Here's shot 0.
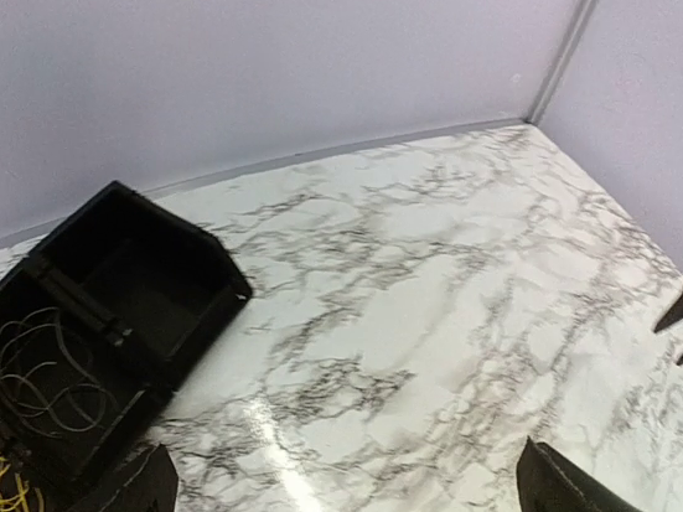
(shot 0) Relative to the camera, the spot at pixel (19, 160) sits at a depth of 0.364 m.
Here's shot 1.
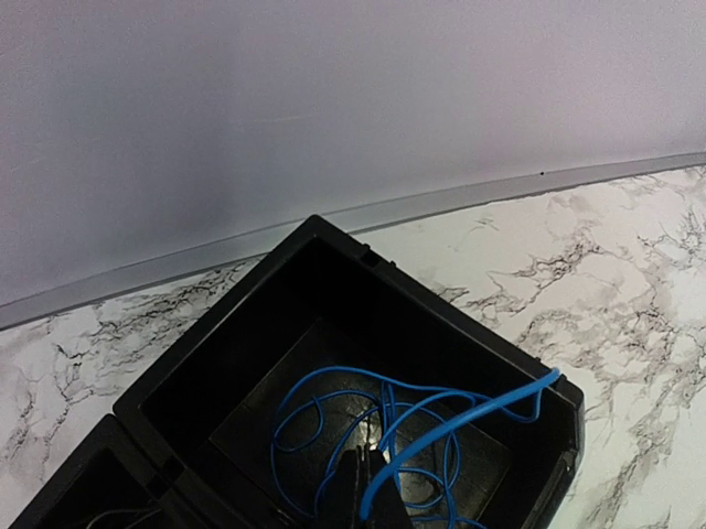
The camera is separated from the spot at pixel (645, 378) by 0.211 m.
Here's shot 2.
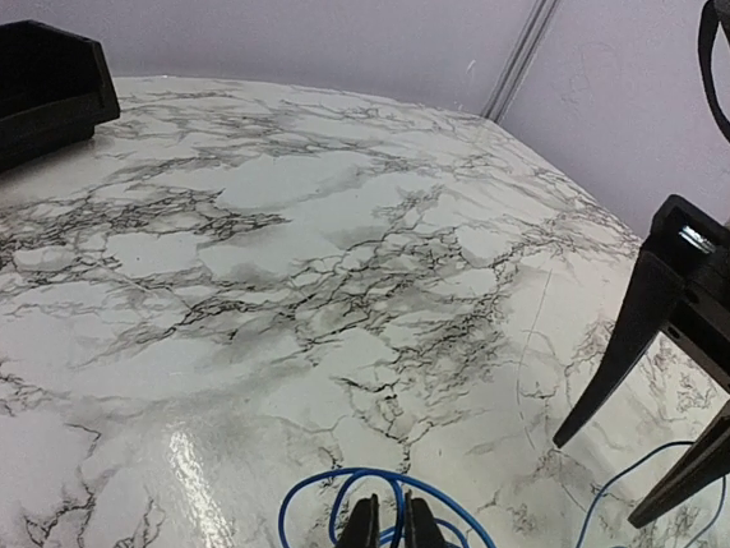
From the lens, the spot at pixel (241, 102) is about 0.450 m away.
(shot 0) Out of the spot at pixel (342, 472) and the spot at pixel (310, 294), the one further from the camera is the spot at pixel (310, 294).
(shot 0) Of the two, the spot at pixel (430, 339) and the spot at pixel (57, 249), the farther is the spot at pixel (430, 339).
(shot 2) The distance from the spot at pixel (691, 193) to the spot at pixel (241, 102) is 0.659 m.
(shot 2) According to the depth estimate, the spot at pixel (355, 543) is 0.070 m from the camera.
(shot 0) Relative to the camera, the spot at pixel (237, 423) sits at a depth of 0.330 m.
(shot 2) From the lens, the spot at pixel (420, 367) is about 0.230 m away.
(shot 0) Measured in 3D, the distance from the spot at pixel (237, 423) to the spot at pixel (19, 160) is 0.370 m.
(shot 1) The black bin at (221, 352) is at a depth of 0.144 m.
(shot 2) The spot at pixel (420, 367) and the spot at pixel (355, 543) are 0.164 m apart.
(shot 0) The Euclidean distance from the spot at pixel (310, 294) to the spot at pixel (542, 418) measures 0.274 m.
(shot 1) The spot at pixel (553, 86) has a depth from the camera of 0.240 m.
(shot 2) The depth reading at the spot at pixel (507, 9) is 0.667 m.
